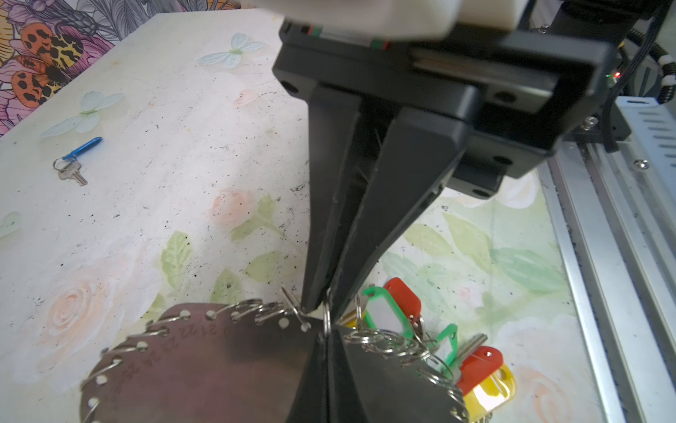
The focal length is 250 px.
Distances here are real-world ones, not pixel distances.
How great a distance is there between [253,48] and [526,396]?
51.7 centimetres

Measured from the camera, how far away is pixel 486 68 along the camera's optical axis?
0.073 meters

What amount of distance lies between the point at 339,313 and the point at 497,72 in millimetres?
88

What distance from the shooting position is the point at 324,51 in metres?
0.083

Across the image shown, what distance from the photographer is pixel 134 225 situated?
0.248 metres

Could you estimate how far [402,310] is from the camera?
0.579 ft

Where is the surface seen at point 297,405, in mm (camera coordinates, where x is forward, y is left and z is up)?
(63, 10, -45)

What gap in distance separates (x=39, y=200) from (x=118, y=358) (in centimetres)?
31.9

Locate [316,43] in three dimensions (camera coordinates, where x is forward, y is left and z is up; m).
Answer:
(0.084, 0.008, 0.054)

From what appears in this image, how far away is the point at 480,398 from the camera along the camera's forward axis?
153 millimetres

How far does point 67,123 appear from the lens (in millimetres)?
358

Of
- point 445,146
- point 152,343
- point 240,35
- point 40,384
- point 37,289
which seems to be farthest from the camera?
point 240,35

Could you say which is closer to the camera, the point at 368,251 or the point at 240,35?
the point at 368,251

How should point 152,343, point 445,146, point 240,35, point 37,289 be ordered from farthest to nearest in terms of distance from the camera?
point 240,35, point 37,289, point 152,343, point 445,146

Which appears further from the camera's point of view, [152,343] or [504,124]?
[152,343]

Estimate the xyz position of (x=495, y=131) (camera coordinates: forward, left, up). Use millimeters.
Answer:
(85, -52, 25)

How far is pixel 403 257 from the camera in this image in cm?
20.7

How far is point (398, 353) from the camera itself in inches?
4.65

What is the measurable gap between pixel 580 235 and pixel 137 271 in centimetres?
37.3

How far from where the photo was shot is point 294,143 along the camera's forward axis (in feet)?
0.944

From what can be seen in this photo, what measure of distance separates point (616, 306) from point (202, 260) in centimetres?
31.2

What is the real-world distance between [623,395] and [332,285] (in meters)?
0.200

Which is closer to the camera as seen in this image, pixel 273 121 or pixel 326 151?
pixel 326 151
